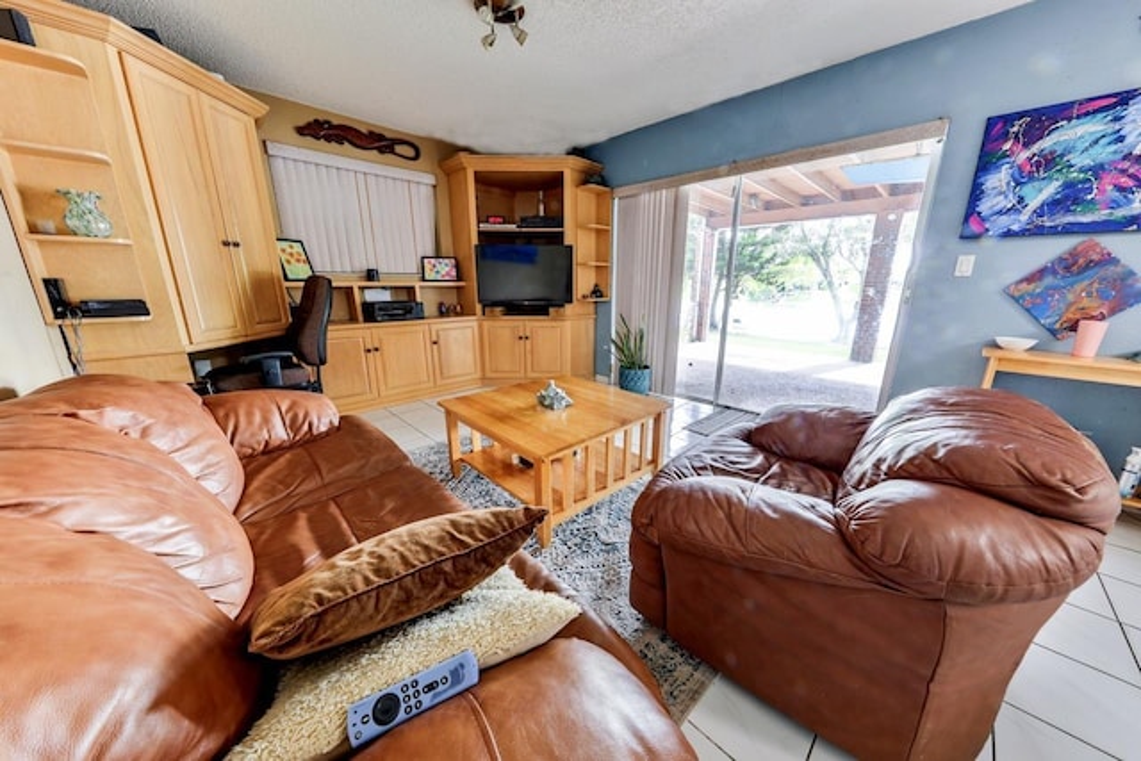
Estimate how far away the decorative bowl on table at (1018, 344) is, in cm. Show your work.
Endpoints: (993, 340), (1037, 343)
Real size ~ 21.8 cm
Size in pixels = sqrt((1037 - 993)**2 + (343 - 340)**2) = 44 px
Focal length ~ 400 px
Depth = focal length * real size / size in pixels = 400 * 21.8 / 44 = 198.2 cm
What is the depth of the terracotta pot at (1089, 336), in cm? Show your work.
Endpoints: (1094, 319), (1084, 358)
Real size ~ 18.2 cm
Size in pixels = sqrt((1094 - 1084)**2 + (358 - 319)**2) = 40 px
Depth = focal length * real size / size in pixels = 400 * 18.2 / 40 = 182.0 cm
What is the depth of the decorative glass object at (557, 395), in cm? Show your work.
Endpoints: (547, 382), (572, 405)
Real size ~ 17.2 cm
Size in pixels = sqrt((572 - 547)**2 + (405 - 382)**2) = 34 px
Depth = focal length * real size / size in pixels = 400 * 17.2 / 34 = 202.4 cm
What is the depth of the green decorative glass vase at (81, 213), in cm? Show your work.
Endpoints: (57, 190), (111, 236)
Real size ~ 33.0 cm
Size in pixels = sqrt((111 - 57)**2 + (236 - 190)**2) = 71 px
Depth = focal length * real size / size in pixels = 400 * 33.0 / 71 = 185.9 cm
